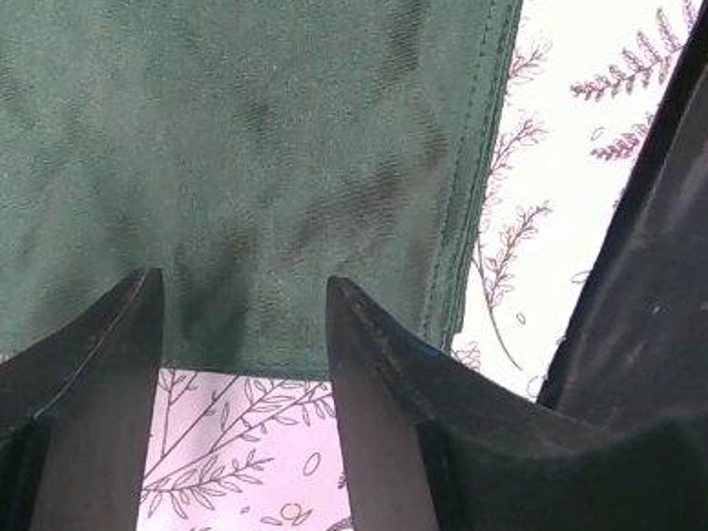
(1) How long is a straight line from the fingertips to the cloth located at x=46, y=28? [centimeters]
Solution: About 8 centimeters straight-line.
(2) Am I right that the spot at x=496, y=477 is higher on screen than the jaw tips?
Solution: No.
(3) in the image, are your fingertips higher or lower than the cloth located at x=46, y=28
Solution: The fingertips are lower in the image.
